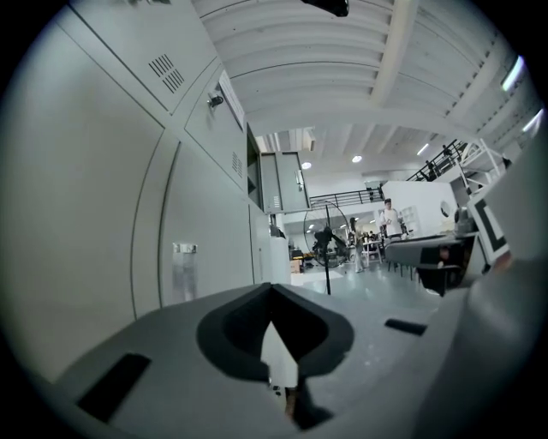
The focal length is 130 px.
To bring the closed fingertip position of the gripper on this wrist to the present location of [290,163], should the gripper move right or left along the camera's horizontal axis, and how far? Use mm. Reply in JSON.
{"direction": "right", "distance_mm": 100}

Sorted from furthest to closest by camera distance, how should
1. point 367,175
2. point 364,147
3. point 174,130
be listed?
point 367,175 > point 364,147 > point 174,130

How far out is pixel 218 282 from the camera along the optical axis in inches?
7.79

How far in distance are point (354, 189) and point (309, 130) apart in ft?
9.950

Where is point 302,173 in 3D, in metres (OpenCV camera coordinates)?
(0.176, -0.271, 0.723)

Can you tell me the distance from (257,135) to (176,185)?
1620mm

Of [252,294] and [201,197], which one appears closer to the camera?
[252,294]

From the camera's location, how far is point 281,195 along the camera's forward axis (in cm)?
67.8

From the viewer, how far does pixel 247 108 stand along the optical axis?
4.080 ft

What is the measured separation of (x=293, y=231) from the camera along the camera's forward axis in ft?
16.444

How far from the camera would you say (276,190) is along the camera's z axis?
2.247ft

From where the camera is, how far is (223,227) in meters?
0.247

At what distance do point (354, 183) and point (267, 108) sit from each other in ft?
16.164

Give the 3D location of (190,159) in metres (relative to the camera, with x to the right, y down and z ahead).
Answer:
(-0.130, -0.095, 0.172)

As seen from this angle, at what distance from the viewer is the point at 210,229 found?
0.205m

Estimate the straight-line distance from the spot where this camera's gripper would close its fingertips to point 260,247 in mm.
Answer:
363

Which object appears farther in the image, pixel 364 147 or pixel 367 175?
pixel 367 175

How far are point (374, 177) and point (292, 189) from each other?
5.813 meters

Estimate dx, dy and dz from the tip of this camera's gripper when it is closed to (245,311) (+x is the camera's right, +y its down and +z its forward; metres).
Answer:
(-0.025, 0.004, -0.041)

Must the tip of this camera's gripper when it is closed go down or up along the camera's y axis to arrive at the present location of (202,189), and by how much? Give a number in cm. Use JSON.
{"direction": "up", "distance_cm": 10.3}

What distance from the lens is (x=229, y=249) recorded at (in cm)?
25.8

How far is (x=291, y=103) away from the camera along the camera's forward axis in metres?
1.180

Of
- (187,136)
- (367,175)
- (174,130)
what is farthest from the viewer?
(367,175)

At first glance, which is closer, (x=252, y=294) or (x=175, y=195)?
(x=252, y=294)

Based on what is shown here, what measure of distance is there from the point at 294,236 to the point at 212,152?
16.110 ft

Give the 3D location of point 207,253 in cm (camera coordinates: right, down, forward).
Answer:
(-10.3, 5.4, 18.8)

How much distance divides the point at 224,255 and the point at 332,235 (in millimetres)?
1289
